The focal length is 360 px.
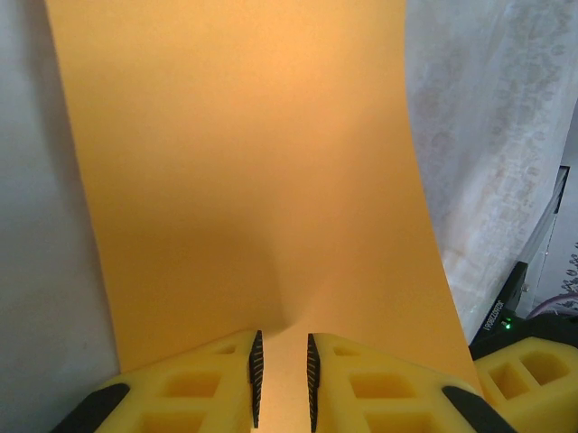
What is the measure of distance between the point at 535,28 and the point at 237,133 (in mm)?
232

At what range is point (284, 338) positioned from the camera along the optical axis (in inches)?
3.94

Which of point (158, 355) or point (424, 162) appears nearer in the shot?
point (158, 355)

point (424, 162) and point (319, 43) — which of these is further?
point (424, 162)

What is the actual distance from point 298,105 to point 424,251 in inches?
3.48

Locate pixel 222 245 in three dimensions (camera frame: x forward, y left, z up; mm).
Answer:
(78, 13, -6)

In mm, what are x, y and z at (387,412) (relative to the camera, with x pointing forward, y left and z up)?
(58, -17, -32)

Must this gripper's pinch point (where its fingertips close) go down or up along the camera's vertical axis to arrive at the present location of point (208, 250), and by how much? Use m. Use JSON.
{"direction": "up", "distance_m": 0.028}

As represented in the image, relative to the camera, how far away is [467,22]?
141 mm

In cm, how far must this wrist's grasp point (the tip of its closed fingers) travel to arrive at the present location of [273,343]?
0.5

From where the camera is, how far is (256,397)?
0.090 metres

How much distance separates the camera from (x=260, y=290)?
89mm

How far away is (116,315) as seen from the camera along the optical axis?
65mm

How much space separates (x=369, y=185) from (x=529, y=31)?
17.7cm

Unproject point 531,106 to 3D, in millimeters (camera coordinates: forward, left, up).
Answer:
(257, -182, 83)

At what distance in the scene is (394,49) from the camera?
0.107 metres

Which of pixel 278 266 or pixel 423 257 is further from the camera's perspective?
pixel 423 257

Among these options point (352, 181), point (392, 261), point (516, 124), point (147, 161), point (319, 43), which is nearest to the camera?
point (147, 161)

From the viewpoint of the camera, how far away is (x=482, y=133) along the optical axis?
192 millimetres

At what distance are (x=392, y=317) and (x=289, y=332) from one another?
0.050 metres

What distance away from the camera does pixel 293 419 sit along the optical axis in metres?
0.111

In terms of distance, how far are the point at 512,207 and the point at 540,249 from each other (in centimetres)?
29.9

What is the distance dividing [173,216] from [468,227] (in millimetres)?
204

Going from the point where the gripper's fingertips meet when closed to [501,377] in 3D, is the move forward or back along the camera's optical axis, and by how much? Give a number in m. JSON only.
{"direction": "forward", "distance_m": 0.019}

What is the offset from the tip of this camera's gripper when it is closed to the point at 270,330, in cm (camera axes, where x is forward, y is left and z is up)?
(0.2, 0.4, 0.4)

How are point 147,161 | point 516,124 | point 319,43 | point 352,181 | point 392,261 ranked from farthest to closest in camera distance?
point 516,124
point 392,261
point 352,181
point 319,43
point 147,161

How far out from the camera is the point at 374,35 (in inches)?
3.86
